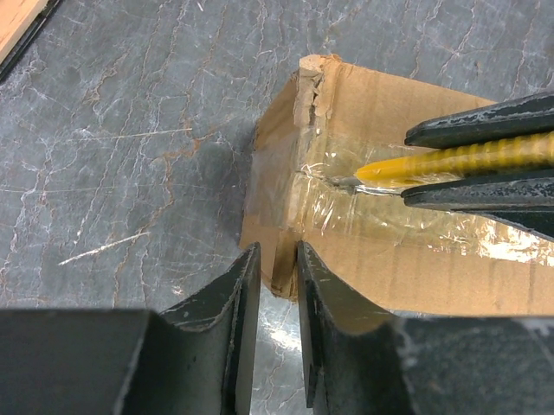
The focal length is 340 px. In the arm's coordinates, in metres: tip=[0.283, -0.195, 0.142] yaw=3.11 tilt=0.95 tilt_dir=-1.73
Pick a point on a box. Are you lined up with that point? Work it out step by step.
Box: pixel (341, 116)
Going straight down, the gripper lands at: (277, 250)
Offset right in the picture ≈ 0.029 m
Offset up in the picture ≈ 0.061 m
Picture right, in the arm's axes = (cos(yaw), sin(yaw)) = (cos(3.11), sin(3.11)) = (-1.000, 0.032)
Picture up, in the arm's axes = (-sin(yaw), cos(yaw)) = (-0.032, -1.000)
Move = offset right · picture right + offset up · picture up = 0.029 · (-1.000, 0.032) + 0.061 · (-0.032, -1.000) = (-0.031, -0.060) m
Goal = tip + move = (0.283, -0.195) + (-0.031, -0.060) = (0.252, -0.255) m
Distance to move = √((-0.031)² + (-0.060)²) = 0.068 m
Lined up (within 0.02 m)? 0.068 ≥ 0.02, so no
